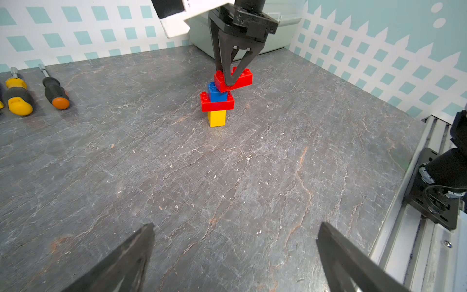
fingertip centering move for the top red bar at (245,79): Right: 19 millimetres / up: 50 millimetres.
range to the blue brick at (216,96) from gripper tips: 244 millimetres.
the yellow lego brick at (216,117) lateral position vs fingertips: Left: 36 millimetres.
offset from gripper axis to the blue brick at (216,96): Left: 33 millimetres / up: 22 millimetres.
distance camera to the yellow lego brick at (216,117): 330 millimetres.
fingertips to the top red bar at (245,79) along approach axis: 241 millimetres.
